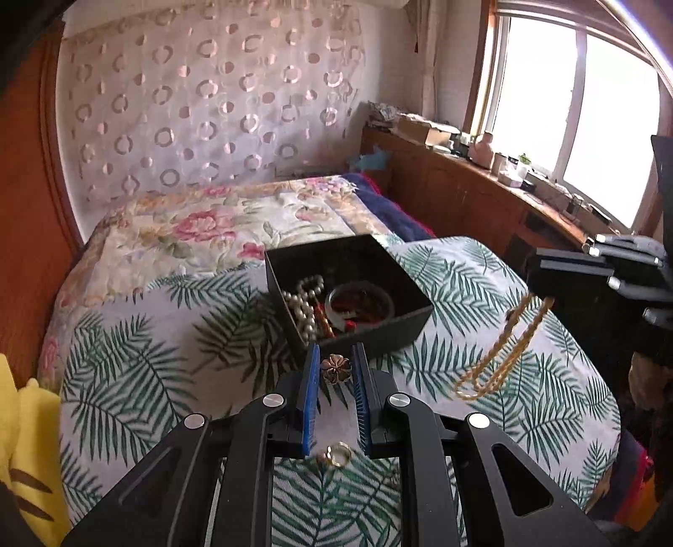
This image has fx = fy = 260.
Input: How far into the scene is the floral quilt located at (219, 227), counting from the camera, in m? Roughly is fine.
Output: 0.9 m
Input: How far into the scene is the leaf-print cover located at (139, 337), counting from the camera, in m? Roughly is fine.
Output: 0.2 m
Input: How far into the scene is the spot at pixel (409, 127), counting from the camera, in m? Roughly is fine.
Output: 1.5 m
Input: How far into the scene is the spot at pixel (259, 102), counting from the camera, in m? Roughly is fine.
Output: 1.4 m
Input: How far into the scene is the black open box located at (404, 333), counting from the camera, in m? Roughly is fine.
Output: 0.2 m
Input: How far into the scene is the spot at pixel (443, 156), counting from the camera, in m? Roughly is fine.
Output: 1.3 m
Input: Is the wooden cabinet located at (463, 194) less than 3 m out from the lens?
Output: yes
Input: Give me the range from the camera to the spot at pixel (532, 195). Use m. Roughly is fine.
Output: 1.1 m
